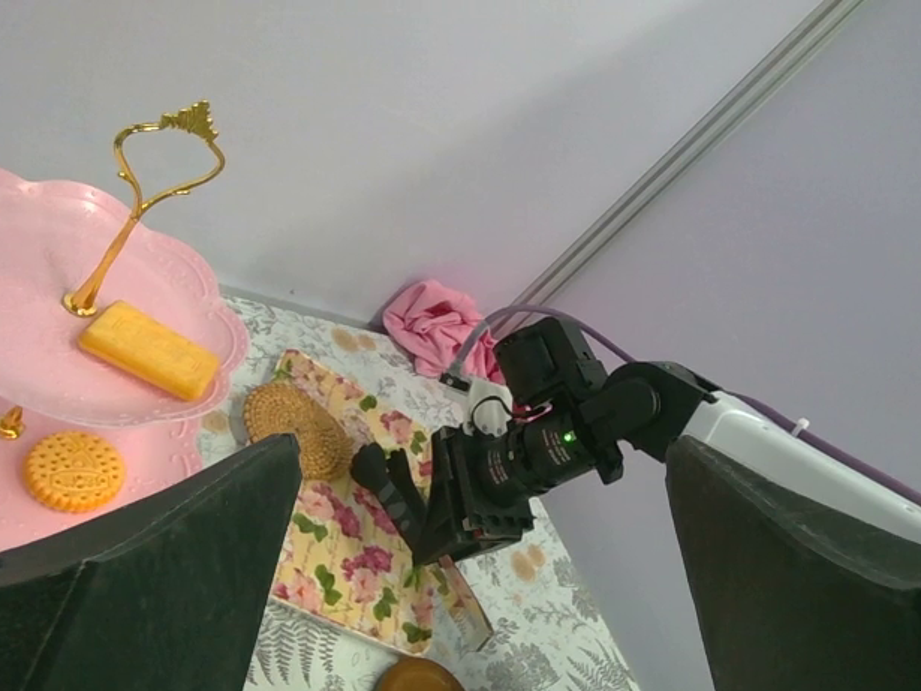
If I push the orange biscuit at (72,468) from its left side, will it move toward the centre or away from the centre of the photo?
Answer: toward the centre
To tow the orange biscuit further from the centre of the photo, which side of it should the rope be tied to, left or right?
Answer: left
